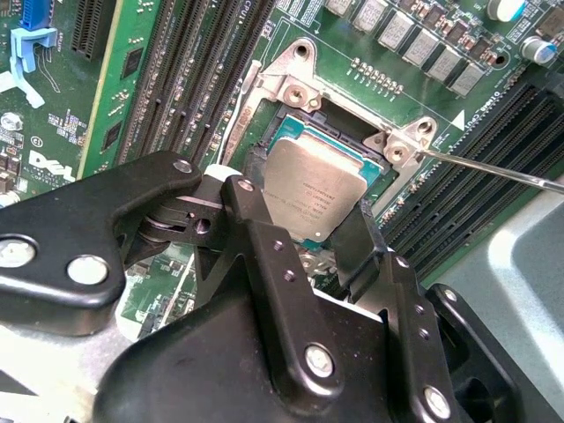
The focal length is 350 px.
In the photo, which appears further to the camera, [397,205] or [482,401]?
[397,205]

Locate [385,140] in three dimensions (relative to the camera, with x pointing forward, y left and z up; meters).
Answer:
(0.138, -0.041, 0.027)

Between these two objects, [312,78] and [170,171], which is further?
[312,78]

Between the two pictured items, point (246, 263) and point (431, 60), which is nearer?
point (246, 263)

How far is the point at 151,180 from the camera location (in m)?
0.09

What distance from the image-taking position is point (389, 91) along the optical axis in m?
0.13

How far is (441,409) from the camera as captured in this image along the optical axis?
6.6 centimetres

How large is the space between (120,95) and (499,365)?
141 millimetres

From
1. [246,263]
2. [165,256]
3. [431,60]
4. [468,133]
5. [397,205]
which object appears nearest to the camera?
[246,263]

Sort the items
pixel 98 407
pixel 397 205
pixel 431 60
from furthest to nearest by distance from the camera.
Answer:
pixel 397 205 > pixel 431 60 > pixel 98 407

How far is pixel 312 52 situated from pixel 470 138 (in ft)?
0.23

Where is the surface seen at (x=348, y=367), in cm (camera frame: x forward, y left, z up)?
(7.3, -1.4, -3.3)

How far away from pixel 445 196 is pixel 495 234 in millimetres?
37

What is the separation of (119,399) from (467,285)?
0.536ft

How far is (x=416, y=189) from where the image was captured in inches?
5.98

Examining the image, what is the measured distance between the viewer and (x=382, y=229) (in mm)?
165

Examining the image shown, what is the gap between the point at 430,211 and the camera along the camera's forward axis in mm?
157

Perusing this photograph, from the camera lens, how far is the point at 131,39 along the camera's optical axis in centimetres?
10.5

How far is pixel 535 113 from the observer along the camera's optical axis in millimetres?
128

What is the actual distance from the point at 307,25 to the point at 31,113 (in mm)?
118

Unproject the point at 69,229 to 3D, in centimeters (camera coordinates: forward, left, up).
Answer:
(6.6, 4.0, -0.4)

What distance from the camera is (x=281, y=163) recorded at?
0.14 m
